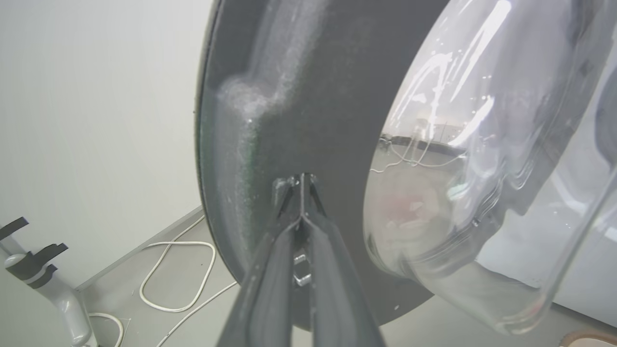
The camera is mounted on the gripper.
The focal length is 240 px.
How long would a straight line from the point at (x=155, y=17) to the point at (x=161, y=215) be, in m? 0.664 m
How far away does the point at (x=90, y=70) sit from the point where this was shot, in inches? 23.6 in
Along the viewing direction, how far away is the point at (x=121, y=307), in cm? 69.6 cm
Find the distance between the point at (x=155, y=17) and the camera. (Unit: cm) 65.2 cm
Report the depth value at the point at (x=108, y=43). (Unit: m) 0.611 m
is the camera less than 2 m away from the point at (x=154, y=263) yes
